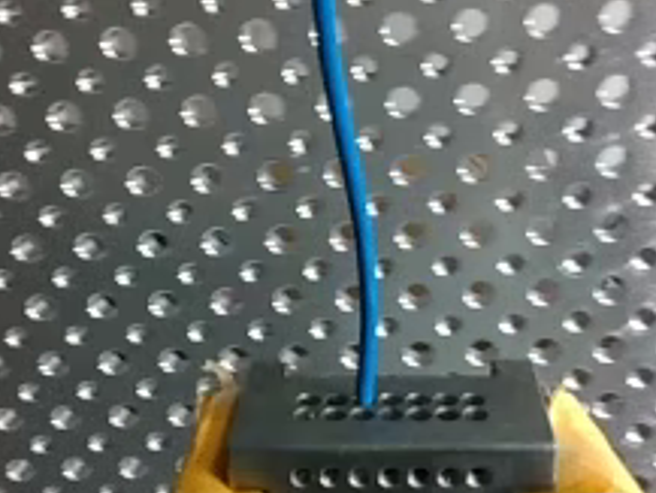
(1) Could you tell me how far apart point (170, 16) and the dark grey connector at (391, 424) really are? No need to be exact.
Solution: 7 in
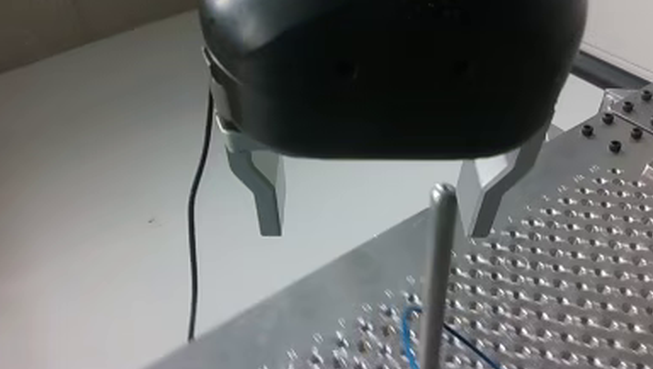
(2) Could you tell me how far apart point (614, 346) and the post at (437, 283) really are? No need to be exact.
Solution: 6 in
